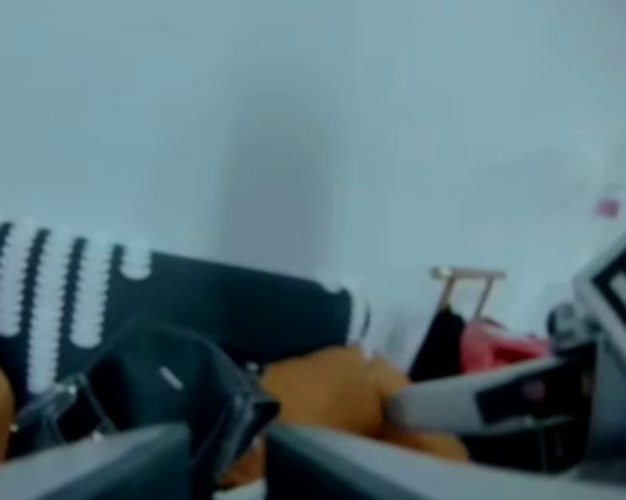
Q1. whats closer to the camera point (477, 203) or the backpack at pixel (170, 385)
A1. backpack at pixel (170, 385)

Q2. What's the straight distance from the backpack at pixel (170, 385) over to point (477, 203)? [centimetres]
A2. 81.7

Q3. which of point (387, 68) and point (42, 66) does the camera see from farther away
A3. point (387, 68)

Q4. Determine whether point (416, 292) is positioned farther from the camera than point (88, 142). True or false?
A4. True.

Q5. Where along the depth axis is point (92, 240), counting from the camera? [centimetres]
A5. 45.2

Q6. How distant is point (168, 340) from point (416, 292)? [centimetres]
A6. 63.1

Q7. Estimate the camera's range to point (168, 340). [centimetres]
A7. 39.8

